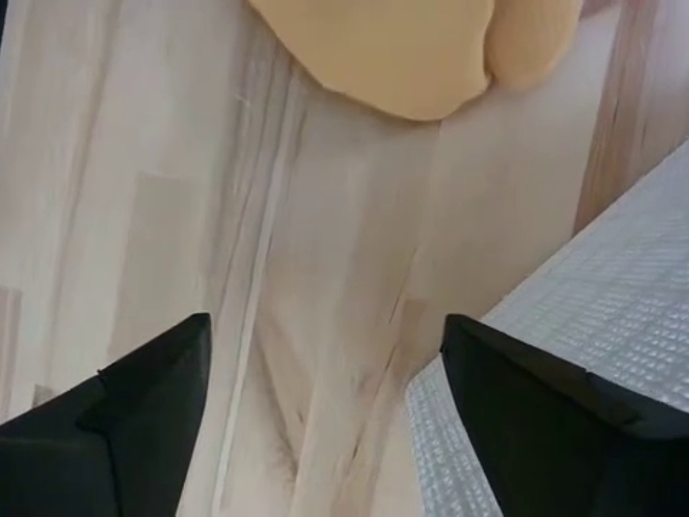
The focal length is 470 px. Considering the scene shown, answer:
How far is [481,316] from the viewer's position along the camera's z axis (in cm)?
30.3

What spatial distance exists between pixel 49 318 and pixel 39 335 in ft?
0.046

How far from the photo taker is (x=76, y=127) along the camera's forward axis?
28.8 cm

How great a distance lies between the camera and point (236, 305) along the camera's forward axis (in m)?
0.297

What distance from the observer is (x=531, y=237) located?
301mm

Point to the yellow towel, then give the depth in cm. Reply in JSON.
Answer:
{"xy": [406, 52], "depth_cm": 29.3}

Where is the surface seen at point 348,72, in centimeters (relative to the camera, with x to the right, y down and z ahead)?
(0.2, -11.6, 29.3)

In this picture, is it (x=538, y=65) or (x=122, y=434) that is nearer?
(x=122, y=434)

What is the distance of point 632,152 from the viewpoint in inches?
11.82

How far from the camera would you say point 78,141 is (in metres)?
0.289

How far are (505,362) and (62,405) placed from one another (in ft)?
0.230

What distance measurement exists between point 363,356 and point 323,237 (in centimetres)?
8.1

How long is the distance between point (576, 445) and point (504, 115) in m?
0.265

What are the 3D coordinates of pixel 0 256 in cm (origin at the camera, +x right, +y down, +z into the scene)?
(-23.1, -0.2, 29.0)

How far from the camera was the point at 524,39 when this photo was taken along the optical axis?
0.289 metres

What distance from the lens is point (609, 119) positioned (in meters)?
0.299
